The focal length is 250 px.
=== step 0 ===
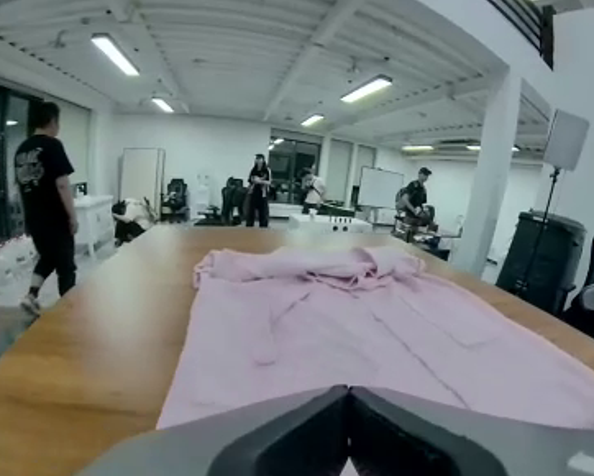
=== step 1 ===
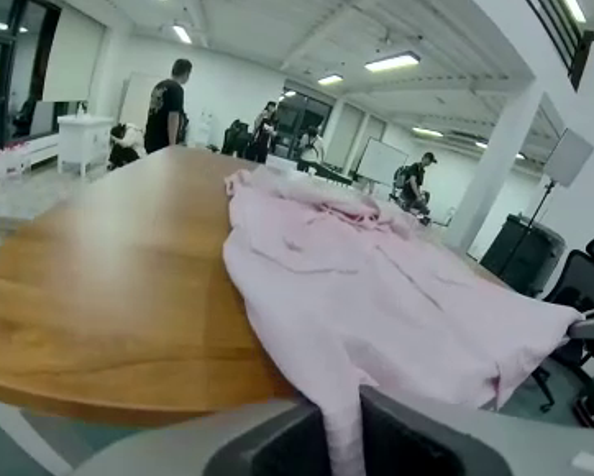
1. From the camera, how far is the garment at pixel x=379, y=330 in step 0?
Looks like 13 in.
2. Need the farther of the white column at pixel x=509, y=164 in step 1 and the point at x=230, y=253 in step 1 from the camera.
The white column at pixel x=509, y=164 in step 1.
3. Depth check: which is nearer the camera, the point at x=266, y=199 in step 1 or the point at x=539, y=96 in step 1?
the point at x=266, y=199 in step 1
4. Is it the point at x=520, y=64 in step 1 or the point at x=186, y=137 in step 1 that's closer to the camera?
It looks like the point at x=520, y=64 in step 1 is nearer.
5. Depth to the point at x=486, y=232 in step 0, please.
Maybe 76 in.
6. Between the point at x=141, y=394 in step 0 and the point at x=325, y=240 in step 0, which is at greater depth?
The point at x=325, y=240 in step 0, by depth.
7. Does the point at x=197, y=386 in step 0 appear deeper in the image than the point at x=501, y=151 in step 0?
no
